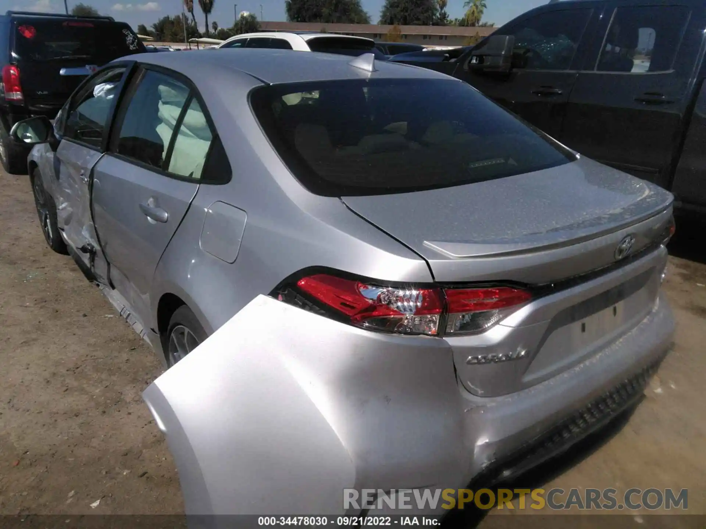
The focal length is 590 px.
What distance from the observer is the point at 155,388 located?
1.93 metres

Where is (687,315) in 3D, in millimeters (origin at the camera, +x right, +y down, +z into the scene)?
(2127, 321, 3758)

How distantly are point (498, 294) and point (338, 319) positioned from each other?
1.44ft

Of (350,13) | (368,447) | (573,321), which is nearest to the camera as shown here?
(368,447)

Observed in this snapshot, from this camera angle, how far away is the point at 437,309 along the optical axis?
5.13 ft

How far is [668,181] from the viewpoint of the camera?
4289 millimetres

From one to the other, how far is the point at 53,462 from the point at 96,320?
1350 mm

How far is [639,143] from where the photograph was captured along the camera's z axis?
4422mm

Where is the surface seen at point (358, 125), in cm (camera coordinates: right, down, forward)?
(2, -55, 232)

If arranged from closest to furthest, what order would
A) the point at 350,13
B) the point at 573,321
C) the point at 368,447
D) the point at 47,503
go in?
the point at 368,447, the point at 573,321, the point at 47,503, the point at 350,13

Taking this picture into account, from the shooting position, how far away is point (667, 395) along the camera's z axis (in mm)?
2943

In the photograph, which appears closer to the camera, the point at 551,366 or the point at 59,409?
the point at 551,366

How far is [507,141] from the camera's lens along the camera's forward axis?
2.50m

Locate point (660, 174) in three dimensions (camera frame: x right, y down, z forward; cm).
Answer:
(226, -66, 434)

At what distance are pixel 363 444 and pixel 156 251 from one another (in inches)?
50.1

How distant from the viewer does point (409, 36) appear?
52.4 metres

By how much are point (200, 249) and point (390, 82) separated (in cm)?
117

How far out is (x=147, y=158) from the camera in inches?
105

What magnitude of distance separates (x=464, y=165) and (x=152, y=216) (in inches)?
49.5

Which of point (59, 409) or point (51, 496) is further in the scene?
point (59, 409)

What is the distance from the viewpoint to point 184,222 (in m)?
2.18

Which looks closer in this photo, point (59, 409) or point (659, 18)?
point (59, 409)

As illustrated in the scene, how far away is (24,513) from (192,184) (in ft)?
4.55
